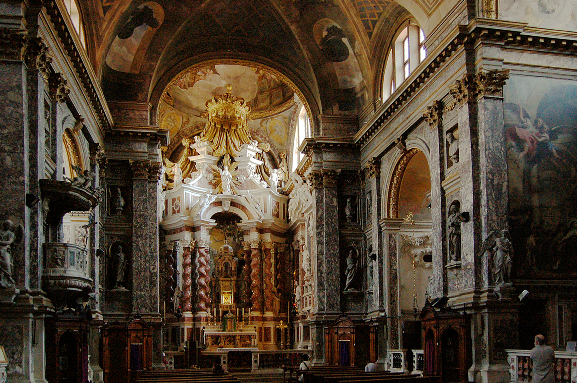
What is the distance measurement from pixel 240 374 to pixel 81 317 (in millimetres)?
11179

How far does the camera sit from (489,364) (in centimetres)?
1442

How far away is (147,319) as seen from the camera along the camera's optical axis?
2252 centimetres

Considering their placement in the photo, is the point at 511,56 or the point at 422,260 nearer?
the point at 511,56

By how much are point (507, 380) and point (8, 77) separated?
486 inches

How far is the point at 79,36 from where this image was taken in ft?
63.2

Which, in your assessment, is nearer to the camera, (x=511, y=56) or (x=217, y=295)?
(x=511, y=56)

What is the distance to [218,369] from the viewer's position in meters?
19.1

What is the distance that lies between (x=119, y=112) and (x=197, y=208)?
9.79m

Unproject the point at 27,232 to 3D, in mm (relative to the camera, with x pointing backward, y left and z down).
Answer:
(-13364, 5244, 816)

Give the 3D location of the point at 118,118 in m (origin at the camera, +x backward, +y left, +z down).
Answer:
(-23.83, 6.12, -2.62)

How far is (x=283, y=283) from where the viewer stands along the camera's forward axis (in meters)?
34.1

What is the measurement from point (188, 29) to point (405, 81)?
906 cm

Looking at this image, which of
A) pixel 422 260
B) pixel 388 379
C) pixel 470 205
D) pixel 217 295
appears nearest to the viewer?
pixel 388 379

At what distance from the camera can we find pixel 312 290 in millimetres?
28623

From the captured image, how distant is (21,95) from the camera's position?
44.8 ft

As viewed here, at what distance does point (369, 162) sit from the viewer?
23.8 meters

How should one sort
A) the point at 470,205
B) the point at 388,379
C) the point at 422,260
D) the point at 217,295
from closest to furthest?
the point at 388,379, the point at 470,205, the point at 422,260, the point at 217,295

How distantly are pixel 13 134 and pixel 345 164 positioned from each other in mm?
13969

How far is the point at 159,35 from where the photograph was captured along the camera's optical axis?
77.6 feet

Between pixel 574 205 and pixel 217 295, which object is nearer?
pixel 574 205

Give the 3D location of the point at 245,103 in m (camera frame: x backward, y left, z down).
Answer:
(-33.20, 2.17, -4.44)

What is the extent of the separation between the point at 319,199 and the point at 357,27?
644cm
